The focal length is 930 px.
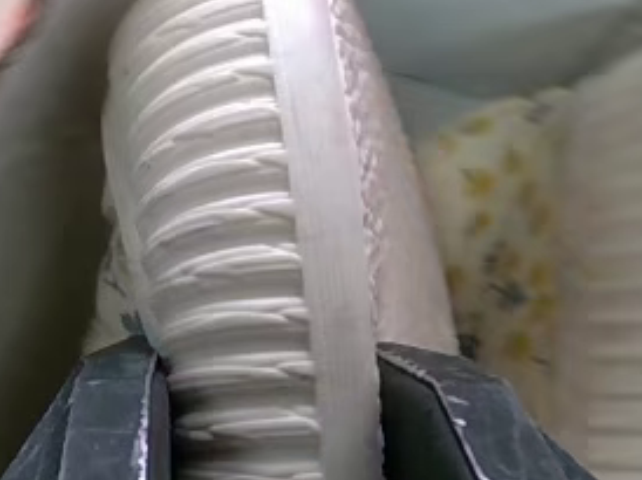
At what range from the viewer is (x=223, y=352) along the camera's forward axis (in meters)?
0.083

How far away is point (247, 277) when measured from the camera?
8.4 cm

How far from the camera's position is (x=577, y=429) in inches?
4.83

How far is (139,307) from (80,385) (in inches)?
0.59

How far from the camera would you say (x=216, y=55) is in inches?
3.74

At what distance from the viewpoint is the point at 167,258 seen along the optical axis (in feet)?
0.288

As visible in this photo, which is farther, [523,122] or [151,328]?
[523,122]

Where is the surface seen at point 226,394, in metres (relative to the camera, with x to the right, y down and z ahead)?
(-0.008, 0.014, 0.081)

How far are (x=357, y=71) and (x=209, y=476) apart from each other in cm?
4.4

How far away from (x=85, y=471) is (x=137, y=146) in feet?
0.134

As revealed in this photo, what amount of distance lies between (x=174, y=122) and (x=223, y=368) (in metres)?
0.027

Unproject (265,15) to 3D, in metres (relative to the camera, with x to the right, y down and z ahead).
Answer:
(-0.006, -0.022, 0.095)

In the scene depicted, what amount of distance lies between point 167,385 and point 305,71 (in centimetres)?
3.3

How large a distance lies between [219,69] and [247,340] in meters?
0.029

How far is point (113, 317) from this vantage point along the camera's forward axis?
105mm

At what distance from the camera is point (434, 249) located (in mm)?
110

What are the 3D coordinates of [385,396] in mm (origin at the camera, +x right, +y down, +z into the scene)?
(6, 14, 84)

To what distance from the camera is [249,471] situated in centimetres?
8.0

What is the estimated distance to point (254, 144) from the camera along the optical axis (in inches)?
3.48
